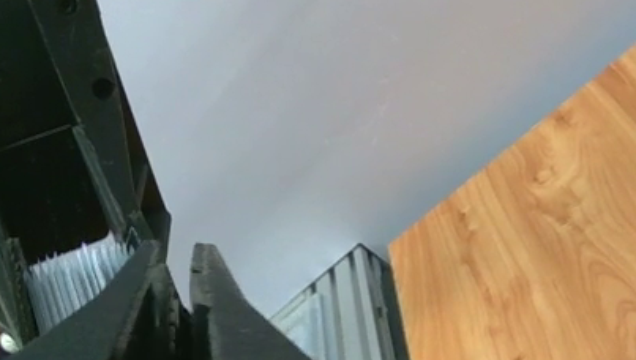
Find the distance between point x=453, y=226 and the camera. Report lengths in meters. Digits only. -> 0.653
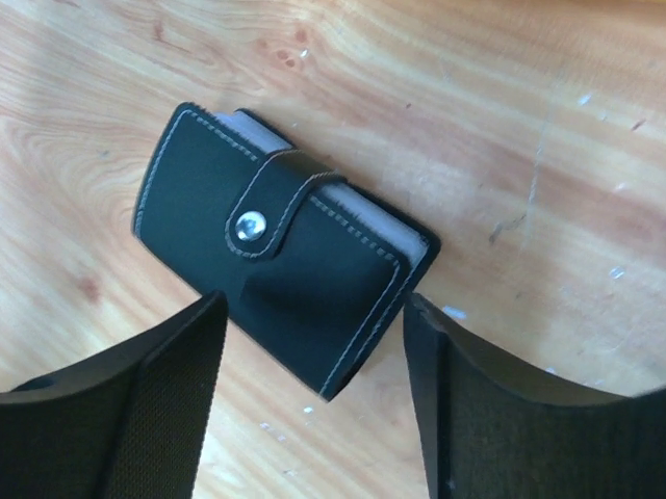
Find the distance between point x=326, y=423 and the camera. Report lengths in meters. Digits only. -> 0.192
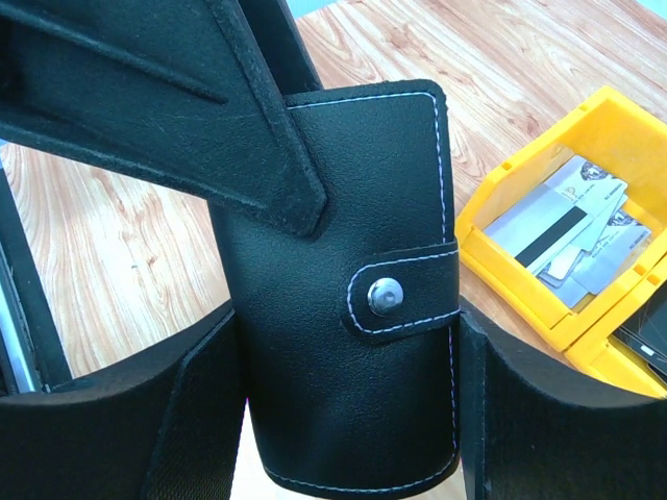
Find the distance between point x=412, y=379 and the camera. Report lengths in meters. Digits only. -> 0.114
